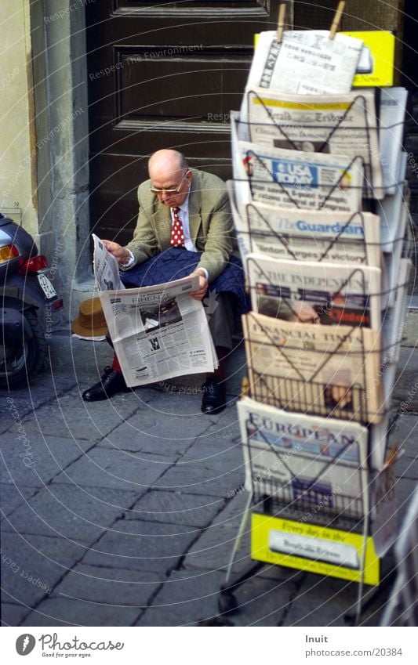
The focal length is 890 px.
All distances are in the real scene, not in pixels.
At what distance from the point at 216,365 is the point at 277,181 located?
1.86 meters

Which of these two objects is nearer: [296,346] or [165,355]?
[296,346]

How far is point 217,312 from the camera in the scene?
13.8 feet

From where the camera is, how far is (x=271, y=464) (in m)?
2.56

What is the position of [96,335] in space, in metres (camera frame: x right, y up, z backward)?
(-0.59, -0.02, -4.66)

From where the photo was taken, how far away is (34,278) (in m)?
4.60

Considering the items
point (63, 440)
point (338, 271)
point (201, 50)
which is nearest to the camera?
point (338, 271)

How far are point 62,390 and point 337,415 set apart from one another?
7.72 feet

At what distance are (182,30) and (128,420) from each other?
83.8 inches

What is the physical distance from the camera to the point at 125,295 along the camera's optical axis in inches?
155

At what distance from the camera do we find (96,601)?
2.67 m

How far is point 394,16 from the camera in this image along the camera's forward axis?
4.43 metres

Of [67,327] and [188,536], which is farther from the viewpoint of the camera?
[67,327]

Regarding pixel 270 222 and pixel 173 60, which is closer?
pixel 270 222

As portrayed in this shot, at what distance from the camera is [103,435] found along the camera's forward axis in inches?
156

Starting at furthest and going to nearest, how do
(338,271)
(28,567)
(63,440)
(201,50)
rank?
(201,50)
(63,440)
(28,567)
(338,271)

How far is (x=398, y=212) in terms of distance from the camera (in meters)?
2.45

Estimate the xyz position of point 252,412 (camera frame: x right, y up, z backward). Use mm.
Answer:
(121, -225, -2502)

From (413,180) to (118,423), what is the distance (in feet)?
10.1

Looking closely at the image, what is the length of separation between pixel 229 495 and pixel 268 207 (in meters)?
1.36

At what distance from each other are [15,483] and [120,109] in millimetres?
2399

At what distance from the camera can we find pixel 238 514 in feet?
10.5

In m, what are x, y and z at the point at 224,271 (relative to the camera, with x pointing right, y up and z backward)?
(0.07, 0.29, -4.19)
